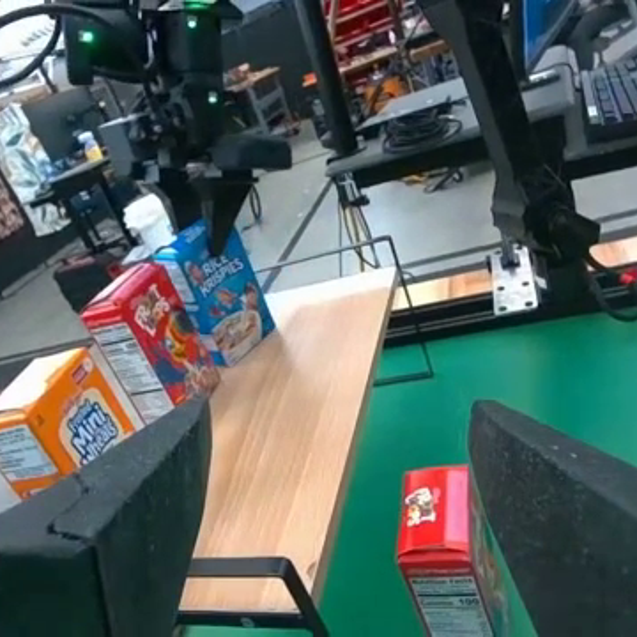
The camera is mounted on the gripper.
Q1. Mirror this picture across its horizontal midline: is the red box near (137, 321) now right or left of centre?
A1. left

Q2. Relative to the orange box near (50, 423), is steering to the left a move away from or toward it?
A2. toward

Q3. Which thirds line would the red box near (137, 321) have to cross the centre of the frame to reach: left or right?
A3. right

